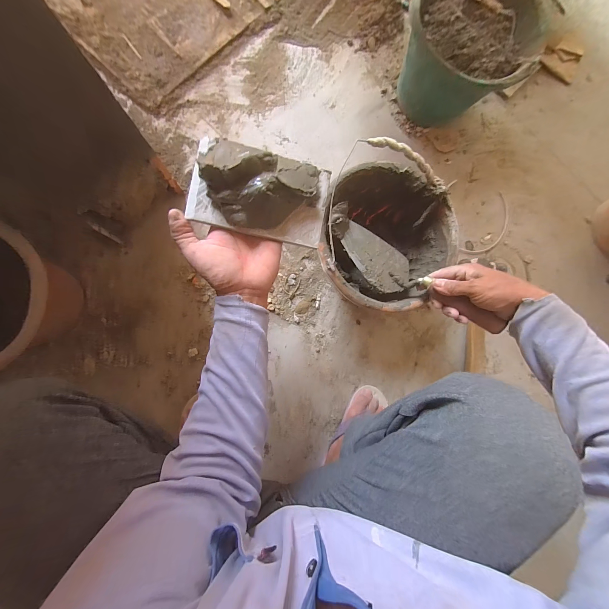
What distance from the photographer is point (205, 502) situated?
0.765 ft

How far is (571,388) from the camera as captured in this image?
29.2cm

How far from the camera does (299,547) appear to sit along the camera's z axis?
217 millimetres

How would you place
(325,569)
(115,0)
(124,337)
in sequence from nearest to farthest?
1. (325,569)
2. (124,337)
3. (115,0)

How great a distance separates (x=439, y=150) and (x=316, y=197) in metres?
0.520

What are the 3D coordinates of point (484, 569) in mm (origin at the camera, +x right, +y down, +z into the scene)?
(142, 209, 204)

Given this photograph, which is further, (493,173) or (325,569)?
(493,173)

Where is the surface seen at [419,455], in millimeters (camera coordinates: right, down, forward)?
(100, 131, 224)

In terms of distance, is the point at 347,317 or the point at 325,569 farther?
the point at 347,317

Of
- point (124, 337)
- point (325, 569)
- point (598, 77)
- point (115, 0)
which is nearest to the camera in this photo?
point (325, 569)

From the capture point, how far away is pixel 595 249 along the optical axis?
64.4 cm

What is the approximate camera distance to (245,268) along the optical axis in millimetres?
283

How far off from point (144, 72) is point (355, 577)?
92.5 centimetres

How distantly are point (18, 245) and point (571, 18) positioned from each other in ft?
4.472

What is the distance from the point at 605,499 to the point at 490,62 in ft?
2.248

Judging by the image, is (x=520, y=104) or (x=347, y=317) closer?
(x=347, y=317)

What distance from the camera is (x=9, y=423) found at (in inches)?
6.97

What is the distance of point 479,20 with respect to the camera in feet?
1.553

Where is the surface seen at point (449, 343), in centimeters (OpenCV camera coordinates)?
(34.4, 9.1, 61.2)

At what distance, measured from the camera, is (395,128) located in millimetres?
634

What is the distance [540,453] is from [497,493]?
0.041m

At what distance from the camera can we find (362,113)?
0.633 m

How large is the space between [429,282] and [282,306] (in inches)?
11.95
